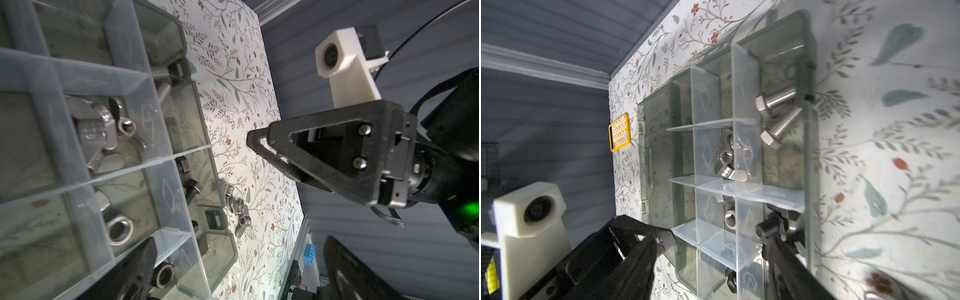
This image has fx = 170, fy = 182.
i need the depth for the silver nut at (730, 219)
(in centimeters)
I'd say 23 cm.
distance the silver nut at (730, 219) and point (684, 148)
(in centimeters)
They're about 13 cm apart.
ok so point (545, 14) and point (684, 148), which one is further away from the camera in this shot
It would be point (545, 14).
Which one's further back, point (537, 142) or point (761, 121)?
Point (537, 142), by depth.
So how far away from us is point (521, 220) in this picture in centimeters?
12 cm or so.
